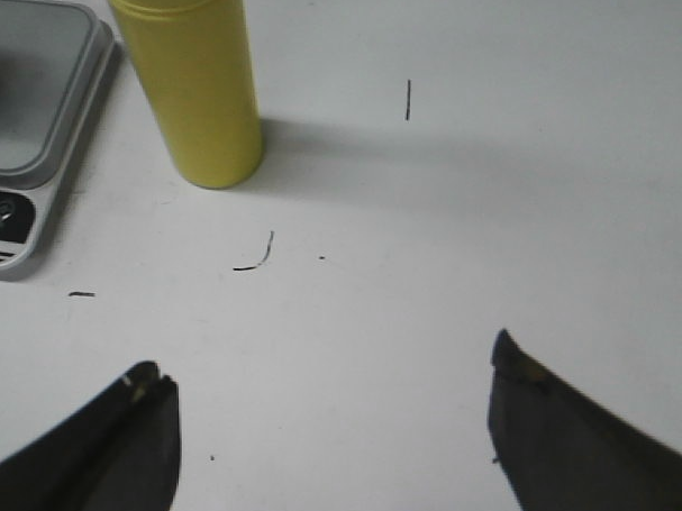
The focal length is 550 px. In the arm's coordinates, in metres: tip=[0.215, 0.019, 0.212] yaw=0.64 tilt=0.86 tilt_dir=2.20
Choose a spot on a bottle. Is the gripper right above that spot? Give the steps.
Bottle: pixel (193, 83)
Going straight down, the gripper lands at: (332, 489)
Error right in the picture ≈ -0.065 m
Error up in the picture ≈ 0.181 m
Picture right, in the arm's axes = (cos(yaw), sin(yaw)) = (cos(0.64), sin(0.64)) = (0.802, 0.597)
Picture up, in the arm's axes = (-sin(yaw), cos(yaw)) = (-0.597, 0.802)
Move = error right × picture right + error up × picture up = -0.065 × (0.802, 0.597) + 0.181 × (-0.597, 0.802) = (-0.160, 0.106) m
Goal = tip + move = (0.215, 0.019) + (-0.160, 0.106) = (0.055, 0.125) m
Distance to move = √((-0.160)² + 0.106²) = 0.192 m
Lined up (within 0.02 m)? 0.192 ≥ 0.02, so no
